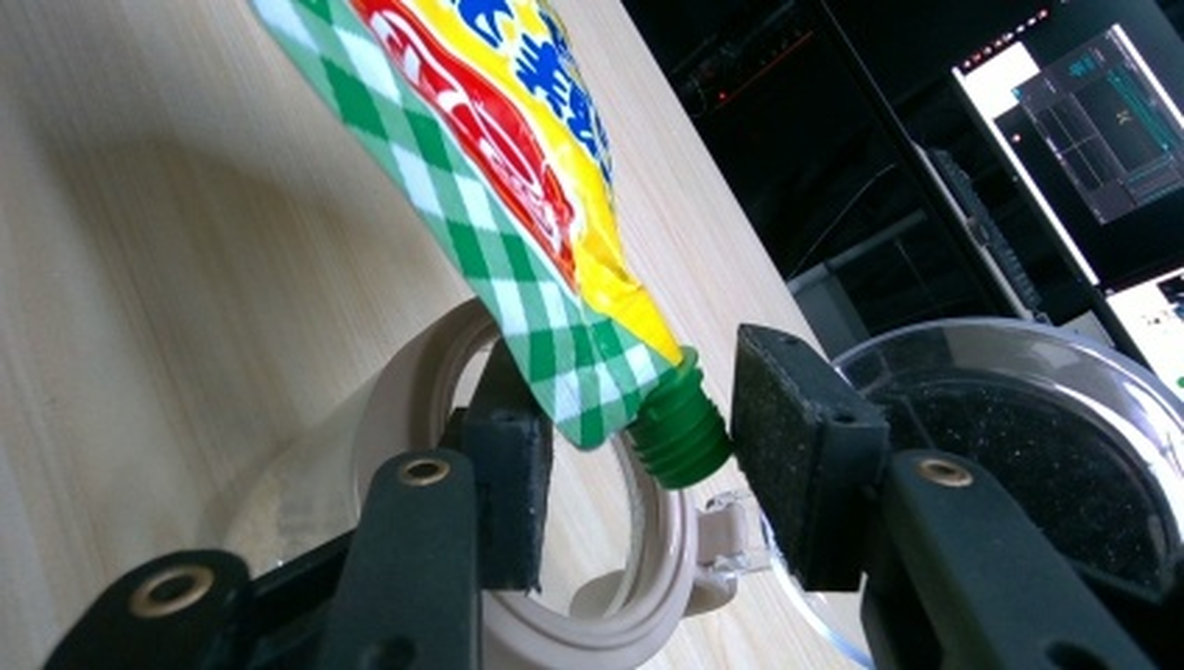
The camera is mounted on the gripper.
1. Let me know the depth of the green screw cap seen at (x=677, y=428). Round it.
9 cm
